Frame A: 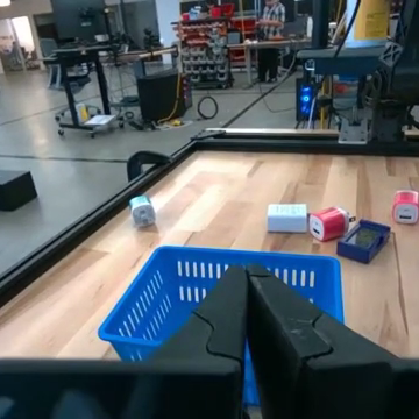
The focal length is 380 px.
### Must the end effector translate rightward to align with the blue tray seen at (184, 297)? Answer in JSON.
{"result": false}

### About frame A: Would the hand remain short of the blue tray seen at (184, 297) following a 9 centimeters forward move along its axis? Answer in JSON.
{"result": true}

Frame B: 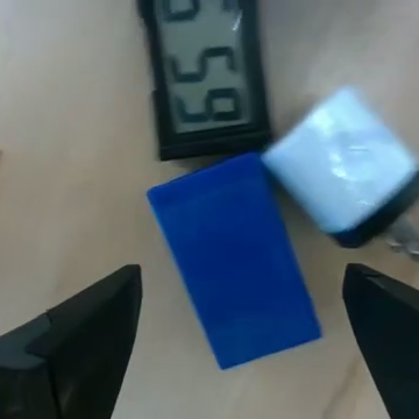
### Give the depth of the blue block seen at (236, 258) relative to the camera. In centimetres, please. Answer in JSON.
{"result_cm": 11.0}

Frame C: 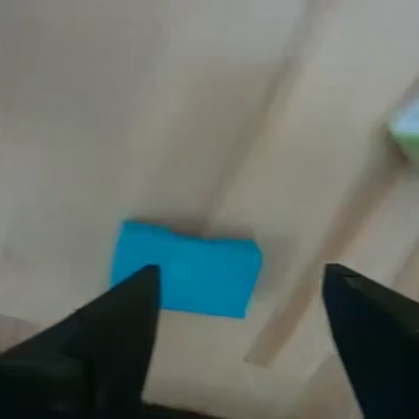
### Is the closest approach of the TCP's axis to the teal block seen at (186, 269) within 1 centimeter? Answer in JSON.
{"result": false}

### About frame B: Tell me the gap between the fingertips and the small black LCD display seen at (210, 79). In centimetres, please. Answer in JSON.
{"result_cm": 5.9}

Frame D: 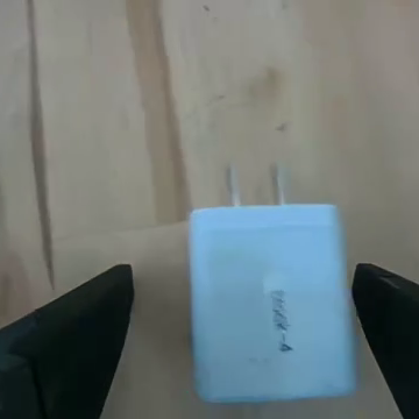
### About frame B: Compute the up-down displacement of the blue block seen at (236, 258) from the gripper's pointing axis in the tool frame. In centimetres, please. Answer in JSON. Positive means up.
{"up_cm": 0.5}

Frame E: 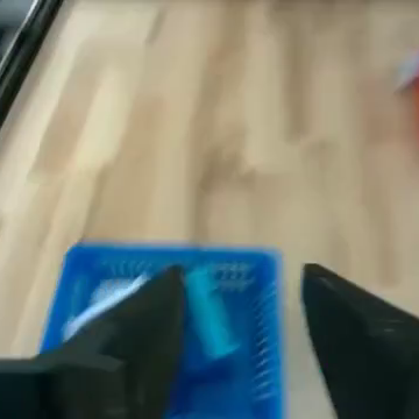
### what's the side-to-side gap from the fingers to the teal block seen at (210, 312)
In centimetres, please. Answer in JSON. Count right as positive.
{"right_cm": -1.1}

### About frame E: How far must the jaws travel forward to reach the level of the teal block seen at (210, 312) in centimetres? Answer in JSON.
{"result_cm": 11.9}

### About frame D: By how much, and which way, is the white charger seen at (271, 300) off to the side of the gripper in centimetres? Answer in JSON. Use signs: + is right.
{"right_cm": 0.4}

